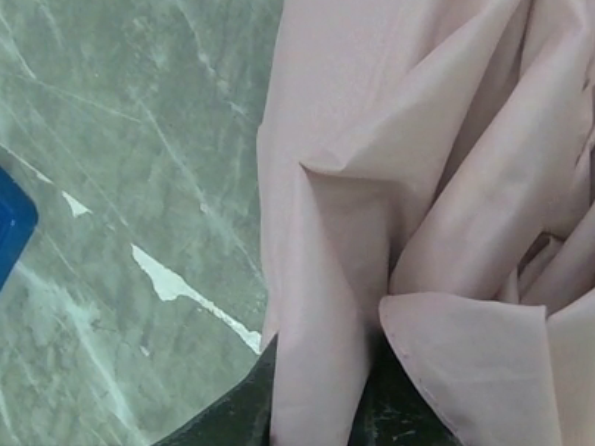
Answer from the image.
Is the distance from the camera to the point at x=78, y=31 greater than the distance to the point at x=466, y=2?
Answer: Yes
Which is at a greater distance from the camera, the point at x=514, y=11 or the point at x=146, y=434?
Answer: The point at x=146, y=434
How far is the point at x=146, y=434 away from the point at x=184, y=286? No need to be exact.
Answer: Approximately 0.06m
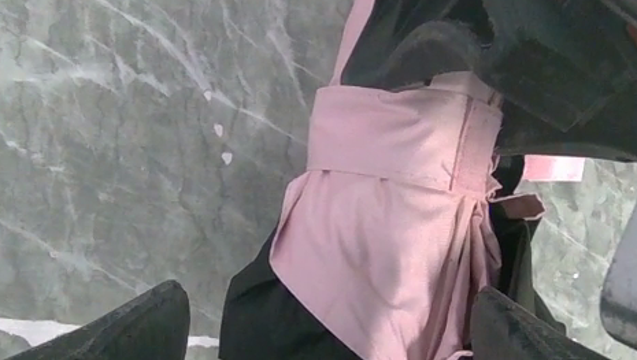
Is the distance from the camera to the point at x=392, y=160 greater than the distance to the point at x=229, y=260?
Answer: No
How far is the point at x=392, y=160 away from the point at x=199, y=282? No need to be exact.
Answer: Approximately 0.09m
